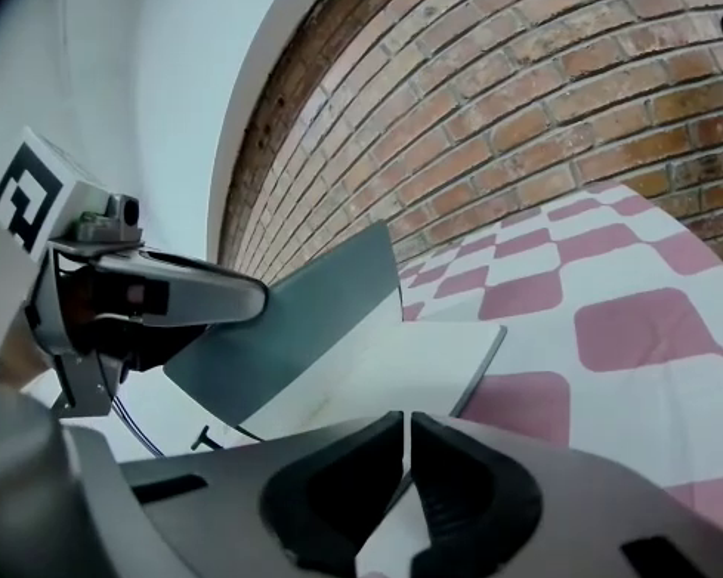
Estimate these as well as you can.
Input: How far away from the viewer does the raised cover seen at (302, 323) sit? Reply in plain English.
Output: The camera is 176 millimeters from the raised cover seen at (302, 323).
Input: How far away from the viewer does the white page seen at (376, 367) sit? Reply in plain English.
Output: The camera is 235 millimeters from the white page seen at (376, 367).
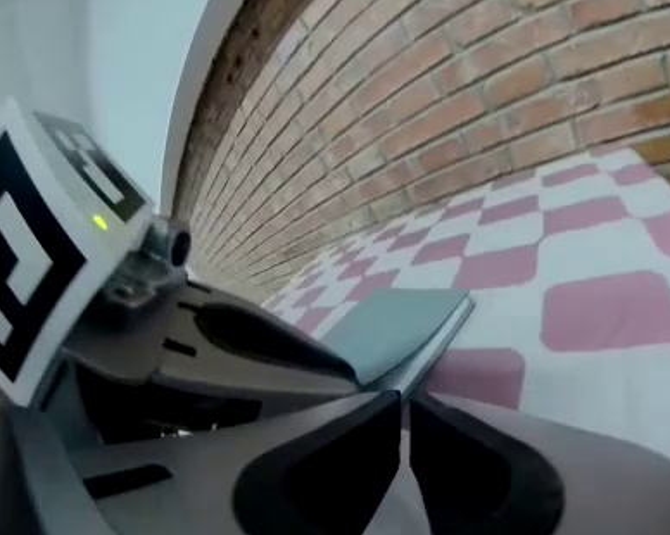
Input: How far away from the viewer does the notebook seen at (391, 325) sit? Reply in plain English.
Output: The camera is 231 millimeters from the notebook seen at (391, 325).
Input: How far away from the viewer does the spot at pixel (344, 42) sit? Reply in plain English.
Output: The camera is 442 millimeters from the spot at pixel (344, 42).
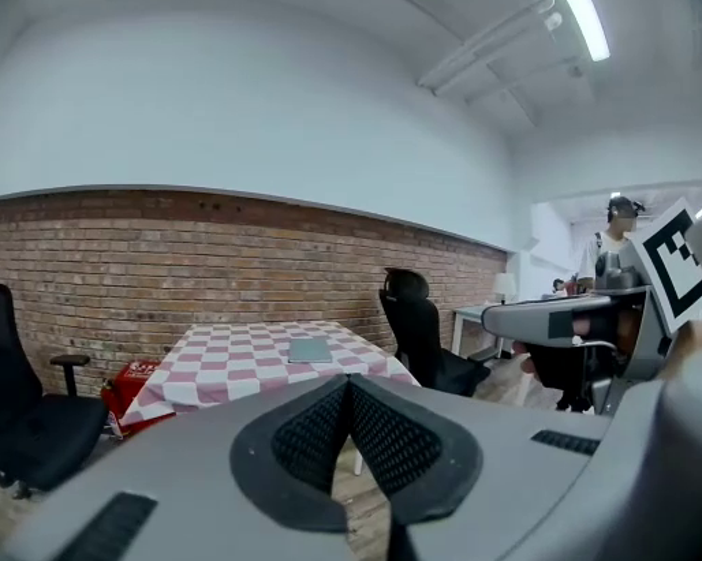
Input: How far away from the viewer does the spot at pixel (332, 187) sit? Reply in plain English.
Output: The camera is 1087 millimeters from the spot at pixel (332, 187).
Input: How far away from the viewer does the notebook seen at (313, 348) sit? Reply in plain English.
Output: The camera is 783 millimeters from the notebook seen at (313, 348).
